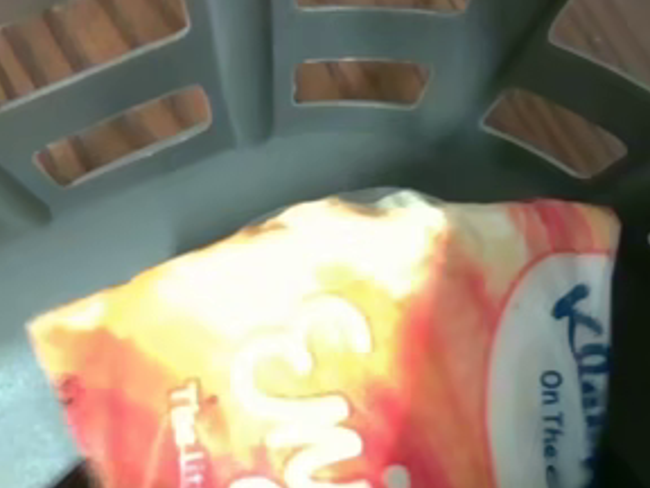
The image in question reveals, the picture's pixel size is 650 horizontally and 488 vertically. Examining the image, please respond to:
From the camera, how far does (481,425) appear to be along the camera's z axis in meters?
0.07

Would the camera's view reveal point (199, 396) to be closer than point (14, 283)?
Yes

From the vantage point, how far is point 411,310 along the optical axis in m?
0.07

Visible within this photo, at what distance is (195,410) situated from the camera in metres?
0.07

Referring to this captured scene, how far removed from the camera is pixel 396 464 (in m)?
0.07

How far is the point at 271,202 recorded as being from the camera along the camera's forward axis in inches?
5.50

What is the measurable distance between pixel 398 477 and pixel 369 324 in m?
0.01

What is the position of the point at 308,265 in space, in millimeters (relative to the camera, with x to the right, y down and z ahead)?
(-2, 2, 77)

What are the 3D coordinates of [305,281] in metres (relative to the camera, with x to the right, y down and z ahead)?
(-0.002, 0.004, 0.076)

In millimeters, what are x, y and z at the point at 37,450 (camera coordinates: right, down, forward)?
(-50, 36, 132)

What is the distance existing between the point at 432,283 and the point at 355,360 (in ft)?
0.04

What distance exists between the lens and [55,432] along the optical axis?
132 mm

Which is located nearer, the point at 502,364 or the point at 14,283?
the point at 502,364

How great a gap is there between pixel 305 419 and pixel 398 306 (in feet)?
0.05

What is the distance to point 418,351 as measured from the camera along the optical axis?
0.242 feet

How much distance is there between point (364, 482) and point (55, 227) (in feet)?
0.29

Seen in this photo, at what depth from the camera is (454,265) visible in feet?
0.25

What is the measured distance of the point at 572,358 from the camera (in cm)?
7.7

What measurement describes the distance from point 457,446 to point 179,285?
0.106ft

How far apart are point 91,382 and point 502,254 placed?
4.5 centimetres
